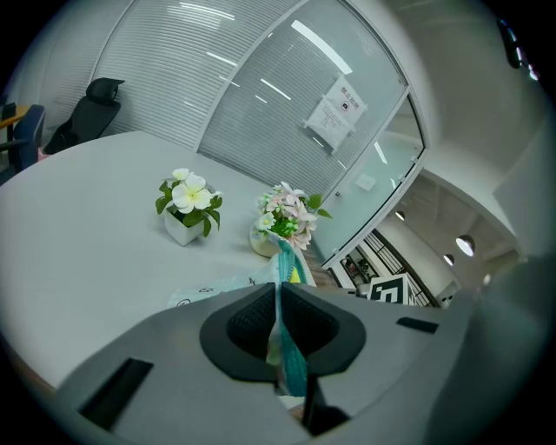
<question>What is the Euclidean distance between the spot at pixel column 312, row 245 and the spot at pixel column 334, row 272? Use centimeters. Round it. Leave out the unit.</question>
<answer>62</answer>
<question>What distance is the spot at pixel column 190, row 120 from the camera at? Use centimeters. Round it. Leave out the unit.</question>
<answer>57</answer>
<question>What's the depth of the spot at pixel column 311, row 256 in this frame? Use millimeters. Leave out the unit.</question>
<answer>2047</answer>
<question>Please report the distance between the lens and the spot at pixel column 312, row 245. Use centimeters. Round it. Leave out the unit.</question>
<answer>231</answer>
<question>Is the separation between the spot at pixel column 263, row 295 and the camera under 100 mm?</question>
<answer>Yes.</answer>
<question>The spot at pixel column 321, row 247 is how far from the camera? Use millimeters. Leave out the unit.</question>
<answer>2131</answer>
